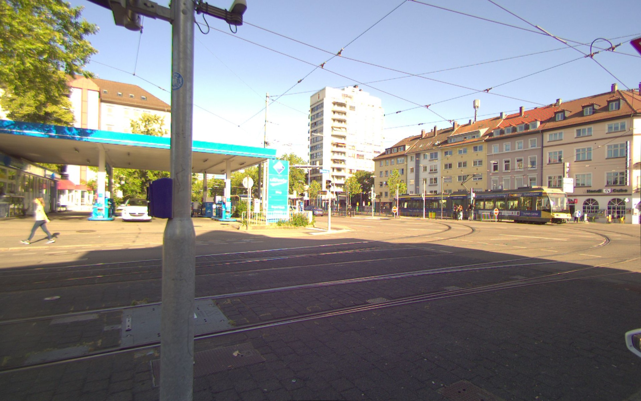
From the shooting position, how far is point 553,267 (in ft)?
24.8

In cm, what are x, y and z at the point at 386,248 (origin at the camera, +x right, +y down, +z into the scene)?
(194, 133, 1005)

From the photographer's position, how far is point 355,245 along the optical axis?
10751mm

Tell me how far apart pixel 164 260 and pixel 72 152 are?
77.2 feet

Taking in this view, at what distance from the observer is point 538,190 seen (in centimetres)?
3025

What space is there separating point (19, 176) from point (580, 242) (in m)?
35.5

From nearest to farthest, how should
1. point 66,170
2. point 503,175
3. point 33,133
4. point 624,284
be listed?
1. point 624,284
2. point 33,133
3. point 66,170
4. point 503,175

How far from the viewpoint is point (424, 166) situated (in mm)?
76228

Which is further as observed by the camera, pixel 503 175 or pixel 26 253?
pixel 503 175

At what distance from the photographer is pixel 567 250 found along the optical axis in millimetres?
10324

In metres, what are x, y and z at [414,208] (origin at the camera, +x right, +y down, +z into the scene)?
(13.88, 0.74, 50.12)

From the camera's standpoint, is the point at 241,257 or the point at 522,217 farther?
the point at 522,217

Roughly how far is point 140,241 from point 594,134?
6024 cm

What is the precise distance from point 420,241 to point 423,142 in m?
70.6

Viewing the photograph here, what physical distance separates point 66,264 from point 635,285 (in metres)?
11.0

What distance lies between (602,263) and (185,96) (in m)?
9.94

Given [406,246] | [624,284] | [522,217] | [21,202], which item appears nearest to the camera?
[624,284]

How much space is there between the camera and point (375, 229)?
19187mm

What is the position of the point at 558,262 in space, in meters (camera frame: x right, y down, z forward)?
(5.90, 1.44, 8.26)

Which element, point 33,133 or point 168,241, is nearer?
point 168,241

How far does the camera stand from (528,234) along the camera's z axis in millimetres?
15756

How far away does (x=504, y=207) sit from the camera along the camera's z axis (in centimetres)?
3447

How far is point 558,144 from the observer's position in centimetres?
5261
